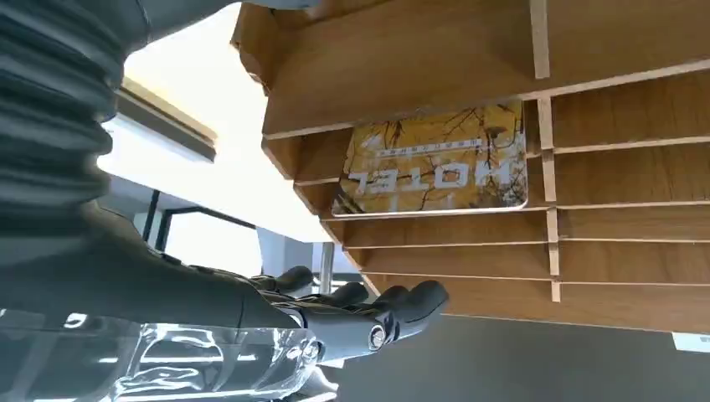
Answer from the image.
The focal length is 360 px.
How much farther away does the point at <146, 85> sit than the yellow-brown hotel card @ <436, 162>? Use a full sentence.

The depth offset of the point at <146, 85> relative to the yellow-brown hotel card @ <436, 162> is 15.4 cm.

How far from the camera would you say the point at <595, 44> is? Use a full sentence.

From where the picture was taken, the point at <595, 44> is about 9.0 cm away.

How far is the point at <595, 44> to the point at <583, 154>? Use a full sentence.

The point at <595, 44> and the point at <583, 154> are 5.1 cm apart.

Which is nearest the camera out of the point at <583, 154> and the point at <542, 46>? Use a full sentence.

When the point at <583, 154> and the point at <542, 46> are compared by distance to the camera, the closer is the point at <542, 46>.

